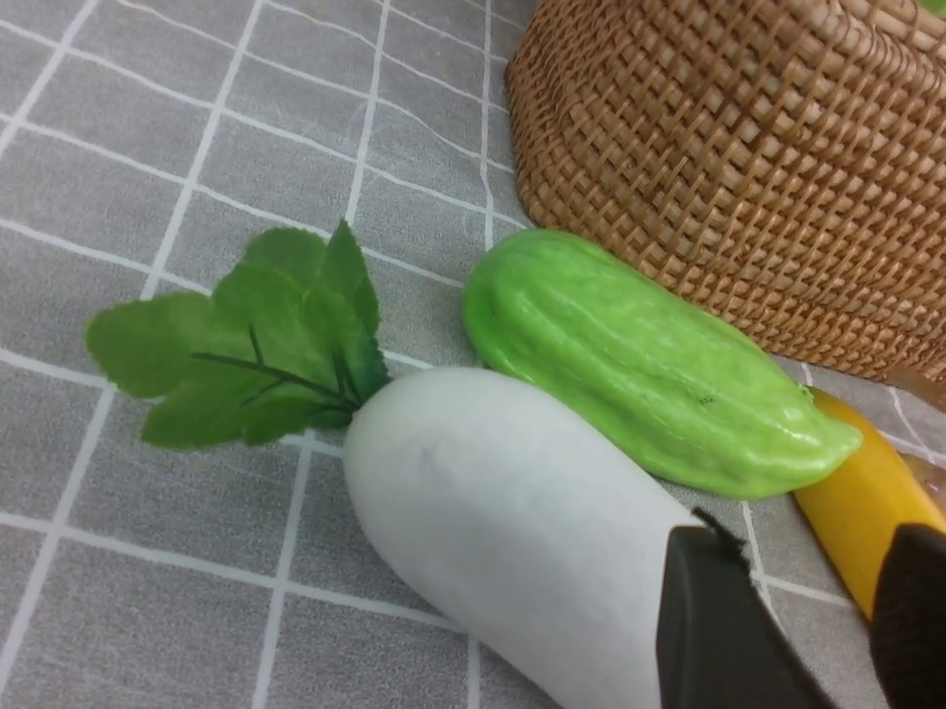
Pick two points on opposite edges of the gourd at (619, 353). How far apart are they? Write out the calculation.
Physical span ≈ 13.1 cm
Edge pixels: (478, 261), (815, 482)
Span in pixels = √((815 - 478)² + (482 - 261)²) = 403 px
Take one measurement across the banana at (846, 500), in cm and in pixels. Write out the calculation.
Physical span ≈ 4.1 cm
Edge pixels: (810, 528), (903, 459)
Span in pixels = √((903 - 810)² + (528 - 459)²) = 116 px
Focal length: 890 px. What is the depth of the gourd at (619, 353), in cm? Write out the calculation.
Distance = focal length · physical span / span in pixels = 890 · 13.1 / 403 = 28.9 cm
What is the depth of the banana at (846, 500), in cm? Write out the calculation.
Distance = focal length · physical span / span in pixels = 890 · 4.1 / 116 = 31.5 cm
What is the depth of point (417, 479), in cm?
18.9
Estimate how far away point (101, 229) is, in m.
0.247
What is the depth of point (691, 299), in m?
0.344
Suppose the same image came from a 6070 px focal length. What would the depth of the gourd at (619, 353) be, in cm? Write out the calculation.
Distance = focal length · physical span / span in pixels = 6070 · 13.1 / 403 = 197.3 cm
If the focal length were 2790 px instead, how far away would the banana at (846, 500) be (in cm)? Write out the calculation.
Distance = focal length · physical span / span in pixels = 2790 · 4.1 / 116 = 98.6 cm
